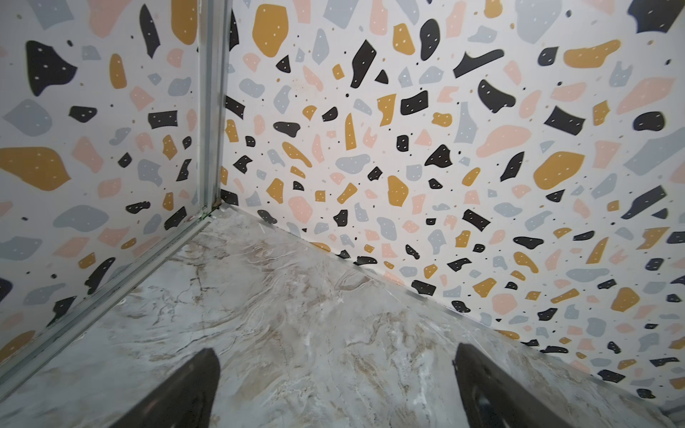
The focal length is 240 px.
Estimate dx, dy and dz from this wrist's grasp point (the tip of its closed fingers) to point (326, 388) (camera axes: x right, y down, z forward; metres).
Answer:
(-0.015, 0.168, 0.251)

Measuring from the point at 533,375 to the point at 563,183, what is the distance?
1.224ft

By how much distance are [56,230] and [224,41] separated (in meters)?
0.331

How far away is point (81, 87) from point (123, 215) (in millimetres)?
174

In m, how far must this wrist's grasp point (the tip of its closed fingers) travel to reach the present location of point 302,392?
0.291

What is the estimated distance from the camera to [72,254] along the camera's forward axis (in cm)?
31.8

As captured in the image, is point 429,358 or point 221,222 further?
point 221,222

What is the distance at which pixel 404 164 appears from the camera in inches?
17.15

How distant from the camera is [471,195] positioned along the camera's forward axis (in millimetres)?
440

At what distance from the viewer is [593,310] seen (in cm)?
50.5

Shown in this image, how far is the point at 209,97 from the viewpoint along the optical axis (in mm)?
413

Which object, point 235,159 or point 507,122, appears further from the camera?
point 235,159

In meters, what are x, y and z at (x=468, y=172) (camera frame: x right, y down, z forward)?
(0.228, -0.086, 0.420)

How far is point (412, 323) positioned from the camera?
485 millimetres

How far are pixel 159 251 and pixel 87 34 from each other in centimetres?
30.9

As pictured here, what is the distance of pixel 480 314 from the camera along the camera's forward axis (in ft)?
1.888

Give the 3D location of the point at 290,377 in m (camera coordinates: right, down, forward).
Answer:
(-0.066, 0.200, 0.337)

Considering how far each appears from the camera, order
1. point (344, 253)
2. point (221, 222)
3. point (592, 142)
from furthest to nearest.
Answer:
point (344, 253)
point (221, 222)
point (592, 142)

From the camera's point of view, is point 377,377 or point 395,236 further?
point 395,236

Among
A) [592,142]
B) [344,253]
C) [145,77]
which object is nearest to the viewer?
[145,77]

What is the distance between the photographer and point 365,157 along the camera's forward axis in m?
0.442

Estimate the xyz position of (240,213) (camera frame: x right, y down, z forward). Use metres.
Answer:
(-0.215, -0.022, 0.531)

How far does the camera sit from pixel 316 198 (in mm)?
509

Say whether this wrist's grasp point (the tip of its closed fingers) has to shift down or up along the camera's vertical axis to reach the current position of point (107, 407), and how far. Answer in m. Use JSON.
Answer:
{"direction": "down", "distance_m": 0.131}

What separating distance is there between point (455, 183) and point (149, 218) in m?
0.543

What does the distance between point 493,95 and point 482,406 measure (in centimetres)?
40.9

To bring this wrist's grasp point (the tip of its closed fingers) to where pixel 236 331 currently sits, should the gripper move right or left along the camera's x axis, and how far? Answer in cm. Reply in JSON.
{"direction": "left", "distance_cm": 15.0}
